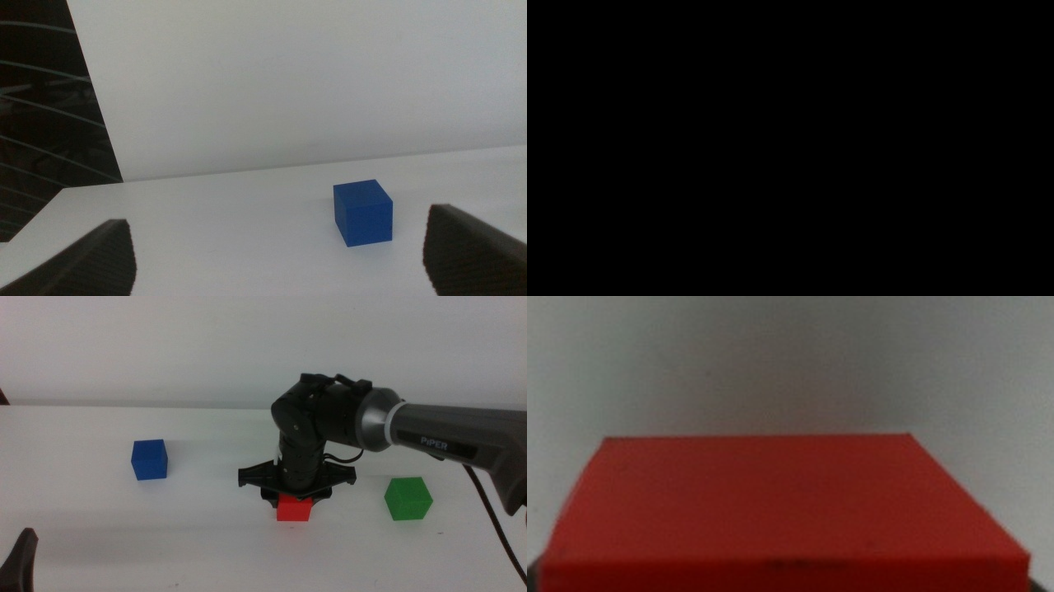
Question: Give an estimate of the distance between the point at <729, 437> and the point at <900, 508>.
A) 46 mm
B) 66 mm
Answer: A

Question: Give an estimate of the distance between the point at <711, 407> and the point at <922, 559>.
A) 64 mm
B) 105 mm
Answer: A

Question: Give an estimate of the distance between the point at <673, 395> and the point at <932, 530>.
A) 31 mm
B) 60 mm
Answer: B

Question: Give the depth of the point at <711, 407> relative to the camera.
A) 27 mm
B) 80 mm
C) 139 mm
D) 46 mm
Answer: C

